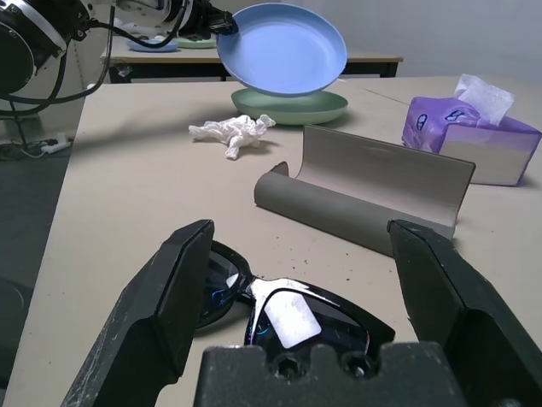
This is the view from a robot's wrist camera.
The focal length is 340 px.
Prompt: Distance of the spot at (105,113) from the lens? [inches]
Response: 19.2 inches

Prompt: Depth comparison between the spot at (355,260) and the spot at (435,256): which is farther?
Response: The spot at (355,260)

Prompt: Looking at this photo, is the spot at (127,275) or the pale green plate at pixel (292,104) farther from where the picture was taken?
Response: The pale green plate at pixel (292,104)

